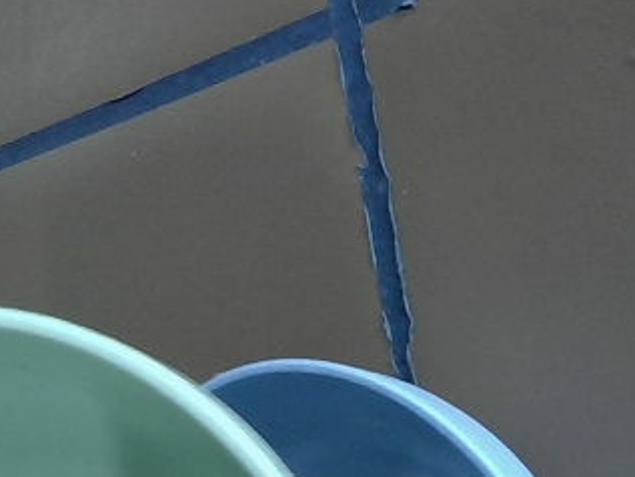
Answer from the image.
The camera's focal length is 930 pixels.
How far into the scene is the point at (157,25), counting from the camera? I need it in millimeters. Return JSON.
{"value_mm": 334}

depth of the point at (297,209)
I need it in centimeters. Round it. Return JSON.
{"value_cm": 30}

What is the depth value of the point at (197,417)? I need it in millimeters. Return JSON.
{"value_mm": 170}

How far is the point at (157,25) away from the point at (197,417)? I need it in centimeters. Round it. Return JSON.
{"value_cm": 20}

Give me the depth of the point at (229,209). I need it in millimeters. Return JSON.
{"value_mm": 313}

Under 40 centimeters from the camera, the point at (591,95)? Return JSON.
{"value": true}

